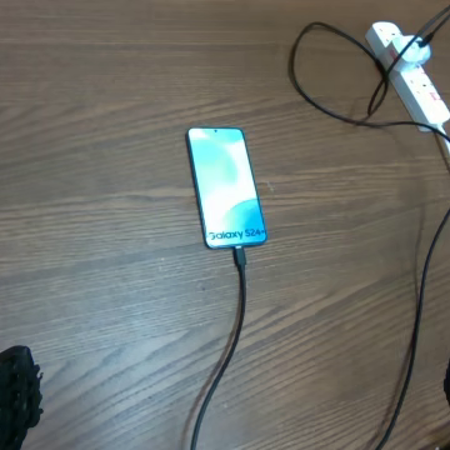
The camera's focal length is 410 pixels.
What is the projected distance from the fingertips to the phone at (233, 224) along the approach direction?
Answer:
357 millimeters
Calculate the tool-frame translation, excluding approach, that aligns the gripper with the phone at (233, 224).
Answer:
3 millimeters to the left and 136 millimeters down
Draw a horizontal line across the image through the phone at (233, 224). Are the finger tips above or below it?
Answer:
below
